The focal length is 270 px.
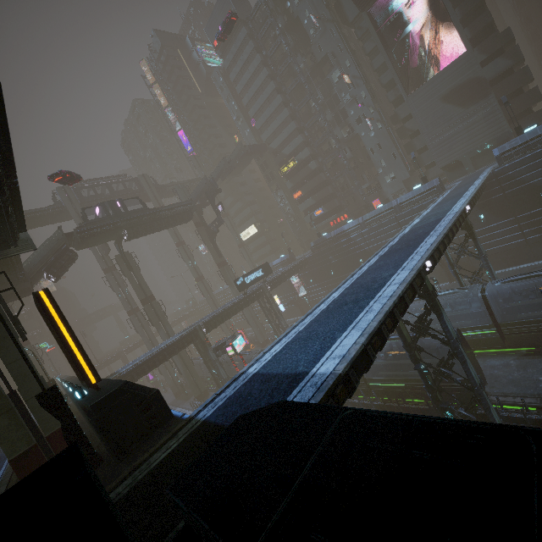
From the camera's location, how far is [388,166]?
49.9m

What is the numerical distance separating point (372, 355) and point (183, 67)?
94898 millimetres

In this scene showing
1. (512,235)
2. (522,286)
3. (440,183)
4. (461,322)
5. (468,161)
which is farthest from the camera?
(468,161)

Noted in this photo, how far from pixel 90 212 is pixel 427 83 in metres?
65.1

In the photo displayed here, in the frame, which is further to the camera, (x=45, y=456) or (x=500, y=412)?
(x=500, y=412)

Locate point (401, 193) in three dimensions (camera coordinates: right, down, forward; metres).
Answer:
(24.40, -14.45, 50.53)

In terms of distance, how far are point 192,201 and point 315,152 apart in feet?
90.0

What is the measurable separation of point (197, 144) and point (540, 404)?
272 feet

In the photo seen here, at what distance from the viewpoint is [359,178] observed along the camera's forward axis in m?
55.7

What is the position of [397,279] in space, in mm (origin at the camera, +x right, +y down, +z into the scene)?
(5336, 339, 11422)

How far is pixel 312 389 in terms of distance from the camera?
22.0 feet

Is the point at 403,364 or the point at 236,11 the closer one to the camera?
the point at 403,364

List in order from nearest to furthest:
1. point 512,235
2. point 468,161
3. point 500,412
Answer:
point 500,412
point 512,235
point 468,161

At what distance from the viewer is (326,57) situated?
50.6 metres

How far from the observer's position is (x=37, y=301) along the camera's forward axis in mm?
9328

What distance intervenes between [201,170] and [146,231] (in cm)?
3510

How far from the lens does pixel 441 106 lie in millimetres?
40688

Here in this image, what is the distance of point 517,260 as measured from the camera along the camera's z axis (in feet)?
109

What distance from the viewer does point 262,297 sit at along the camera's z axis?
4869 cm

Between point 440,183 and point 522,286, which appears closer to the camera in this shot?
point 522,286

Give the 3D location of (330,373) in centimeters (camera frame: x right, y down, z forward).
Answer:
(155, 266, 705)

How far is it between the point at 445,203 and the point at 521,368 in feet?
48.2

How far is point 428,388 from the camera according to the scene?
17.0m
